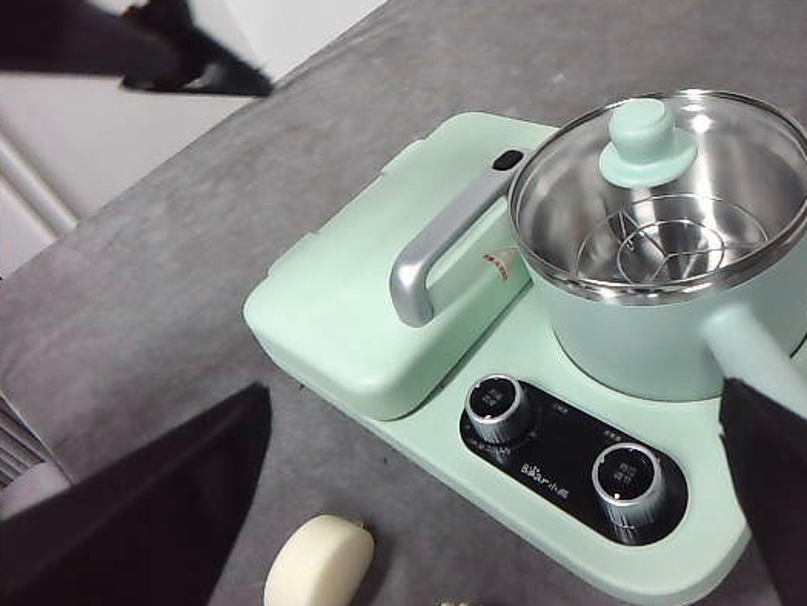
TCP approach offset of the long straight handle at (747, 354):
161 millimeters.
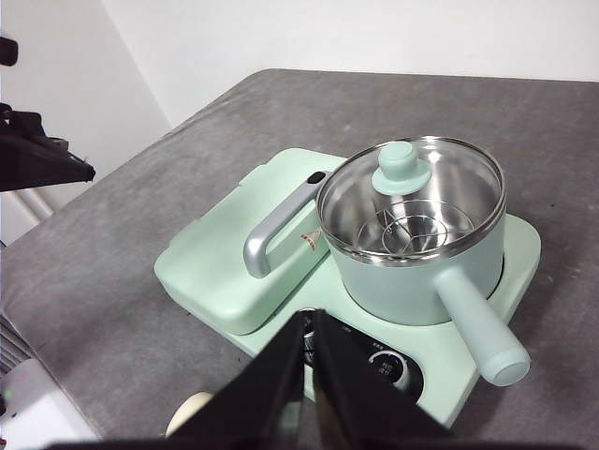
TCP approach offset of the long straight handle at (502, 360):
107 millimeters.
